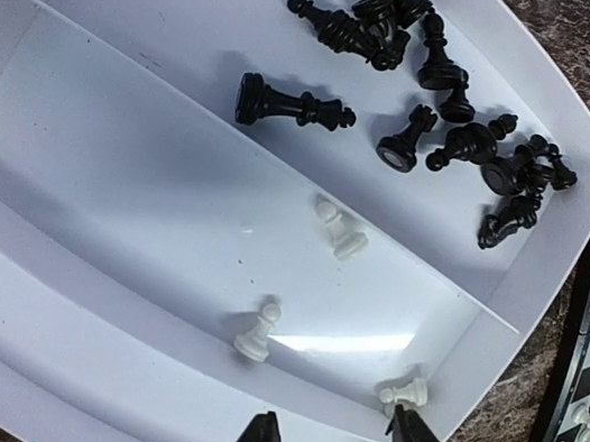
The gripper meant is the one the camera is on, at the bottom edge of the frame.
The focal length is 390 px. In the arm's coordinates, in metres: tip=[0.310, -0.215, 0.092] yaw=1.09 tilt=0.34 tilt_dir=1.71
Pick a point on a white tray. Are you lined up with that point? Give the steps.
White tray: at (140, 226)
Going straight down, the gripper lands at: (285, 311)
Offset right in the picture ~ -0.058 m
Offset up in the picture ~ 0.043 m
Picture right, in the arm's axes = (cos(yaw), sin(yaw)) = (cos(1.09), sin(1.09)) = (0.462, 0.887)
Picture up, in the arm's axes = (-sin(yaw), cos(yaw)) = (-0.887, 0.462)
Move = offset right * picture right + offset up * picture up = -0.058 * (0.462, 0.887) + 0.043 * (-0.887, 0.462) = (-0.065, -0.032) m
New position = tip + move = (0.310, -0.215) + (-0.065, -0.032) = (0.245, -0.247) m
Distance to move = sqrt((-0.065)**2 + (-0.032)**2) = 0.072 m
Lined up (within 0.02 m)? 0.072 >= 0.02, so no
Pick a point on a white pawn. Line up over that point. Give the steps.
White pawn: at (250, 343)
Going straight down, the gripper lands at: (285, 311)
Offset right in the picture ~ -0.017 m
Offset up in the picture ~ -0.008 m
Picture right, in the arm's axes = (cos(yaw), sin(yaw)) = (cos(1.09), sin(1.09)) = (0.462, 0.887)
Picture up, in the arm's axes = (-sin(yaw), cos(yaw)) = (-0.887, 0.462)
Move = offset right * picture right + offset up * picture up = -0.017 * (0.462, 0.887) + (-0.008) * (-0.887, 0.462) = (-0.001, -0.019) m
New position = tip + move = (0.310, -0.215) + (-0.001, -0.019) = (0.309, -0.234) m
Distance to move = sqrt((-0.001)**2 + (-0.019)**2) = 0.019 m
Lined up to begin with (within 0.02 m)? 0.019 < 0.02, so yes
